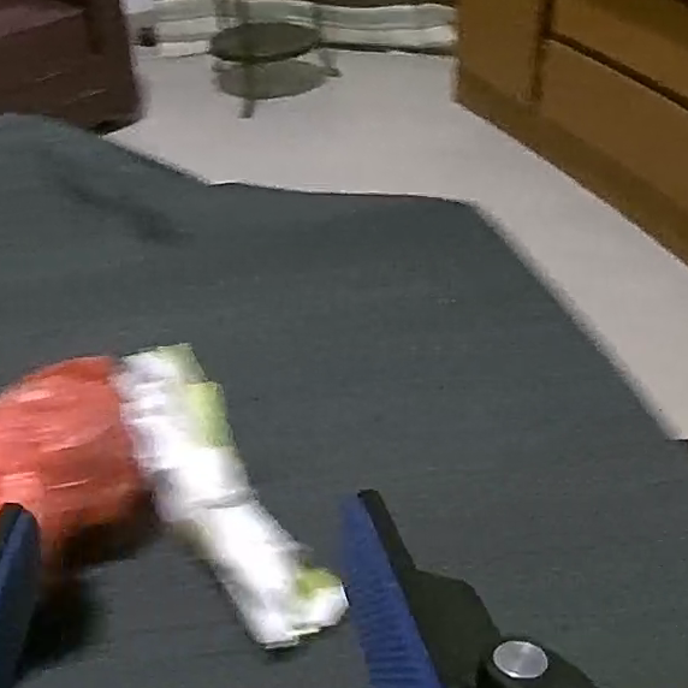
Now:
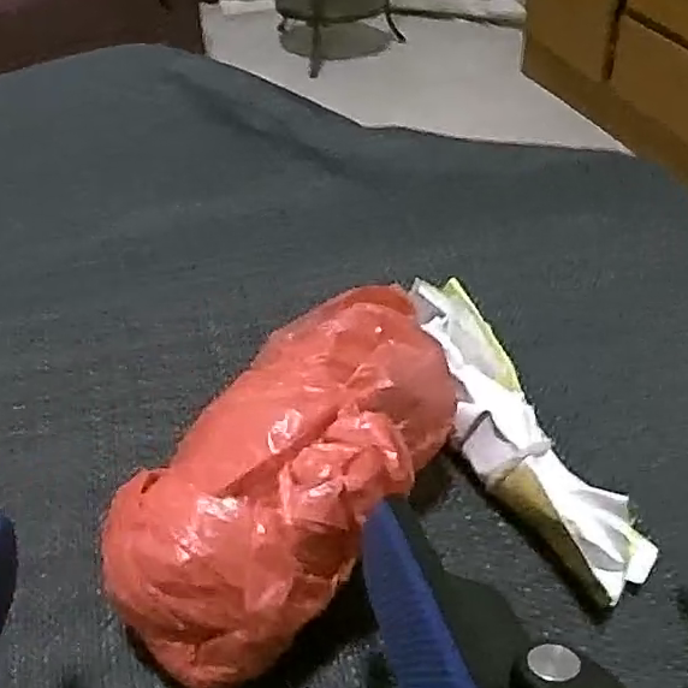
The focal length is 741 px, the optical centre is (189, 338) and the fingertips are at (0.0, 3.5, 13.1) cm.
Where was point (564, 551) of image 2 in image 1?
[233, 596]
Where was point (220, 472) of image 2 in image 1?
out of view
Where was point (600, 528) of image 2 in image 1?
[279, 574]
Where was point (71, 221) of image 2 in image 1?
out of view
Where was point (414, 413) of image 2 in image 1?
[93, 469]
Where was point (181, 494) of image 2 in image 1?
out of view
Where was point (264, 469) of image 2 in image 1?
out of view
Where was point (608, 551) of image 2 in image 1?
[279, 596]
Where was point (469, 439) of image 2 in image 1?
[156, 492]
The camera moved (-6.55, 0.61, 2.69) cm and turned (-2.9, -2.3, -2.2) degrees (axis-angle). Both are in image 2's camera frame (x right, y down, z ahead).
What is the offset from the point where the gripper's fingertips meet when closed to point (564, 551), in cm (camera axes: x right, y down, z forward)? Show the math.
In image 1: (233, 596)
Lens distortion: too large to triangulate
Depth by eye: about 14.4 cm
Right of the camera: about 8.3 cm
Down from the camera: about 4.7 cm
From the fingertips = (right, down, depth) - fingertips = (8.3, 4.7, 14.4) - (0.0, 3.5, 13.1) = (8.3, 1.2, 1.3) cm
Between the fingers? no
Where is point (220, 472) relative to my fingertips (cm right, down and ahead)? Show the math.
In image 1: out of view, so can't triangulate
Depth by eye: about 13.5 cm
Right of the camera = (x - centre x) * depth / focal length = (220 - 189) * 13.5 / 741 = 0.6 cm
Down from the camera = (y - centre y) * depth / focal length = (472 - 338) * 13.5 / 741 = 2.4 cm
From the fingertips = (right, down, depth) - fingertips = (0.6, 2.4, 13.5) - (0.0, 3.5, 13.1) = (0.6, -1.1, 0.4) cm
Between the fingers? maybe
